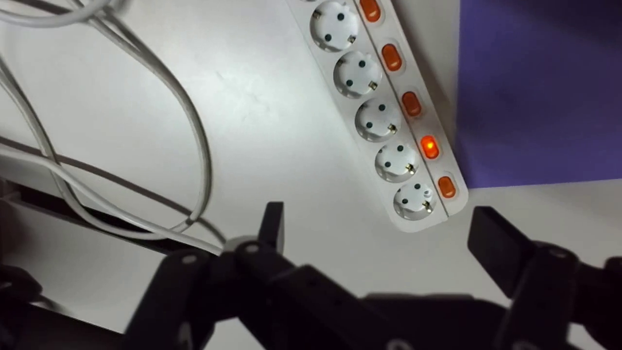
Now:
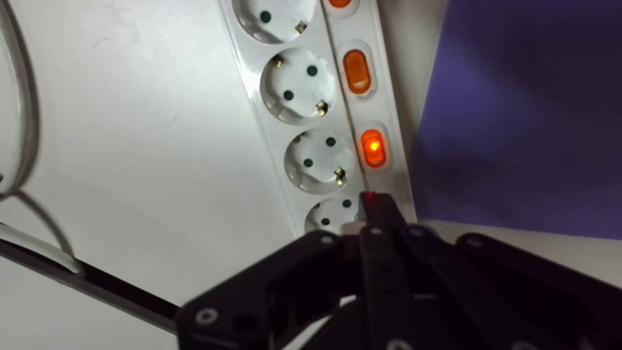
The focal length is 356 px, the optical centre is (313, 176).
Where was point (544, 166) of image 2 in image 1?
[550, 136]
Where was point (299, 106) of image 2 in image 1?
[377, 130]
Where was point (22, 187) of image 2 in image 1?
[201, 215]
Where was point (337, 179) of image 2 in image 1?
[409, 171]
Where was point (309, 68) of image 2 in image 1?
[379, 106]
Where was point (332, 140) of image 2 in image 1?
[401, 146]
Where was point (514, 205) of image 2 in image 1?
[535, 167]
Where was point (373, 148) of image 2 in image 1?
[429, 146]
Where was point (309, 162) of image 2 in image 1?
[388, 164]
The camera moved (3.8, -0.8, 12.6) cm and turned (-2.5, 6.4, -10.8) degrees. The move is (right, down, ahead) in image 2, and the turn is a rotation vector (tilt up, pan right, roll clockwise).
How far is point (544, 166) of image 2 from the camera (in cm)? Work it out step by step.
In image 1: (550, 136)
Lens distortion: small
Without the rotation = (550, 136) rotated by (2.5, -6.4, 10.8) degrees = (502, 162)
Shift in x = 502 - 544 = -42 px
Pixels from centre = 502 - 313 = 189 px
Depth = (focal length * move right - pixels from centre * move ahead) / shift = (356 * 3.8 - 189 * 12.6) / (-42) = (1352.8 - 2381.4) / (-42) = -1028.6 / (-42) = 24.5 cm
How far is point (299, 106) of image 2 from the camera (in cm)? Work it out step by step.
In image 1: (377, 130)
Lens distortion: small
Without the rotation = (377, 130) rotated by (2.5, -6.4, 10.8) degrees = (346, 124)
Shift in x = 346 - 299 = 47 px
Pixels from centre = 346 - 313 = 33 px
Depth = (focal length * move right - pixels from centre * move ahead) / shift = (356 * 3.8 - 33 * 12.6) / 47 = (1352.8 - 415.8) / 47 = 937 / 47 = 19.9 cm
